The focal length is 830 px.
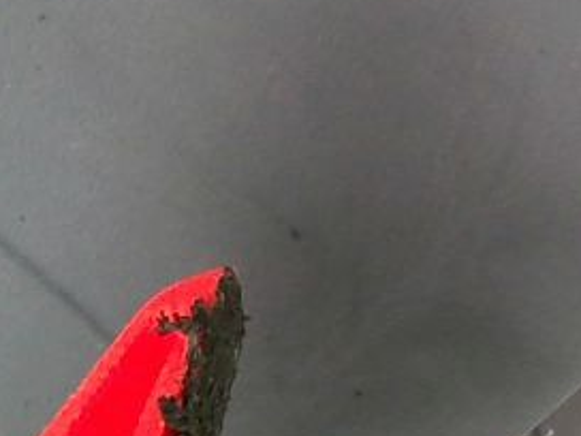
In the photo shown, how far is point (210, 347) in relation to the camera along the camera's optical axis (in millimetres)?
91

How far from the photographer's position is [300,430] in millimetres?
219

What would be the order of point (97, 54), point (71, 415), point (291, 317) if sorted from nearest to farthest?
point (71, 415) → point (97, 54) → point (291, 317)

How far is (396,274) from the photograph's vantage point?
0.685 ft

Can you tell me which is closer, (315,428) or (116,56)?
(116,56)

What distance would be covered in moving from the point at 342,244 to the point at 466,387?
52mm

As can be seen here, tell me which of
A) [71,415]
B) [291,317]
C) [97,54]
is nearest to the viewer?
[71,415]

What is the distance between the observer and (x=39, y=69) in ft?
0.620

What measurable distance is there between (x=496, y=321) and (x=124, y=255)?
0.093 meters

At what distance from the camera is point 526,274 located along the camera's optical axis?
0.212 m

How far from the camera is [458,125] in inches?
7.85

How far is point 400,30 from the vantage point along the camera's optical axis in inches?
7.56

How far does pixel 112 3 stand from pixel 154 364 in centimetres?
12.0

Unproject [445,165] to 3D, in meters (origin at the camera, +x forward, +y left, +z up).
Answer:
(0.202, -0.038, 0.013)

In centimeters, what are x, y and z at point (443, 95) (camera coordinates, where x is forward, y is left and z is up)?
(19.7, -3.7, 3.0)

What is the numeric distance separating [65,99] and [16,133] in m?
0.013

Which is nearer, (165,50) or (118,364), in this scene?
(118,364)

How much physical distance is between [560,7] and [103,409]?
155 millimetres

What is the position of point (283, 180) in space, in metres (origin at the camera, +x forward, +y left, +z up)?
(0.200, 0.001, 0.009)

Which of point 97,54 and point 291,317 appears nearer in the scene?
point 97,54

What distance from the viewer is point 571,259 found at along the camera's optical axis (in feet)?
0.693

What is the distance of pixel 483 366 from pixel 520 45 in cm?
8.4

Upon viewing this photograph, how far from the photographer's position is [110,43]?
0.188m
